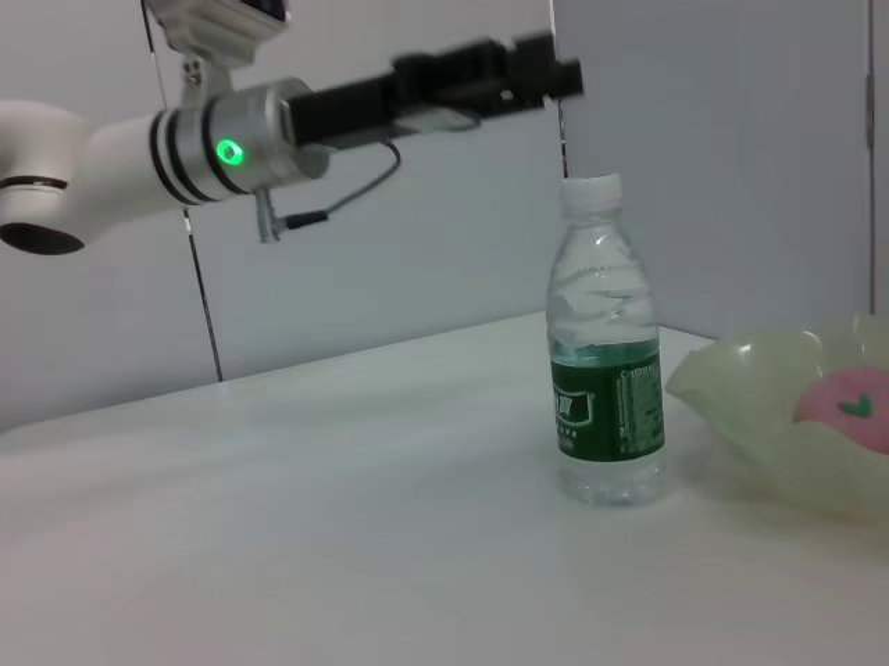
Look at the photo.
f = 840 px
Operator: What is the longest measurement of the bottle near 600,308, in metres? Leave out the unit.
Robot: 0.175
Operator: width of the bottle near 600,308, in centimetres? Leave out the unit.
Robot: 5.7
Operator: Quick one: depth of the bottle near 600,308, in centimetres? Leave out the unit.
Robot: 42.9
